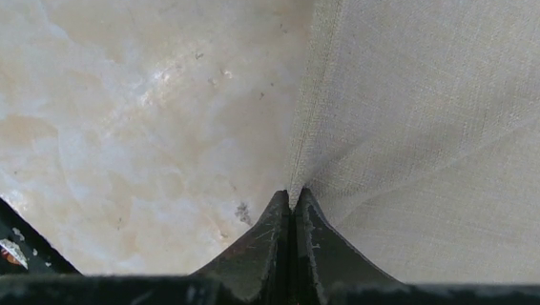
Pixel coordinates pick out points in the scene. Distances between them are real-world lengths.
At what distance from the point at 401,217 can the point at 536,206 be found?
6.6 centimetres

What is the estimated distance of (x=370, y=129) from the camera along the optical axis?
176 millimetres

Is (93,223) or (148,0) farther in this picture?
(93,223)

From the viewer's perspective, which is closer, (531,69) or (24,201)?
(531,69)

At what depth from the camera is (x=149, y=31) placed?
17.0cm

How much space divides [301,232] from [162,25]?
110 mm

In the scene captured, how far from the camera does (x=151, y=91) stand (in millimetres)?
177

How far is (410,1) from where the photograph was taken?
0.16 m

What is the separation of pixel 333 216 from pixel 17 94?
0.471ft

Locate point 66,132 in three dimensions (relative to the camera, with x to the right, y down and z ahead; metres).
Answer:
(-0.086, -0.008, 0.183)

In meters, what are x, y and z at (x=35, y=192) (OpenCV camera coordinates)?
(-0.103, 0.017, 0.190)

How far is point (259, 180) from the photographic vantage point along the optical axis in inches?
7.42

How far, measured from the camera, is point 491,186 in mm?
185

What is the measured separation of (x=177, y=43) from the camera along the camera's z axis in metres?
0.17

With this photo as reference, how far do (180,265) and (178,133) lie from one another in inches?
2.53

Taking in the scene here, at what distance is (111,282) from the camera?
0.04 metres

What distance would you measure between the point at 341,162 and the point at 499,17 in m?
0.09

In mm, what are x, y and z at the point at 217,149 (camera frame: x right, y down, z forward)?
(-23, -2, 185)

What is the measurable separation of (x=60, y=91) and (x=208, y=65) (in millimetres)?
62

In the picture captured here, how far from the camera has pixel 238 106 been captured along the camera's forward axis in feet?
0.59
